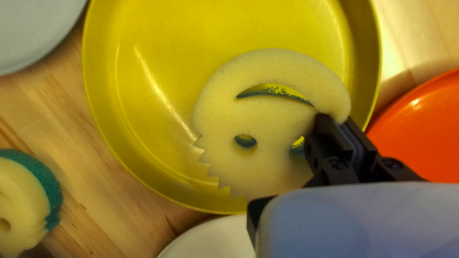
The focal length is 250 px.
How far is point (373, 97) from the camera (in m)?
0.218
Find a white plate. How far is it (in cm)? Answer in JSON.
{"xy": [215, 241], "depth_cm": 28.2}
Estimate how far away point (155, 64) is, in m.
0.232
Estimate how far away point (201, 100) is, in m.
0.146
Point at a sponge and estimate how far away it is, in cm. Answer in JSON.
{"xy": [267, 114], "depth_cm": 14.8}
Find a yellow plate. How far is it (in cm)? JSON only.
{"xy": [163, 43], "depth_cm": 22.7}
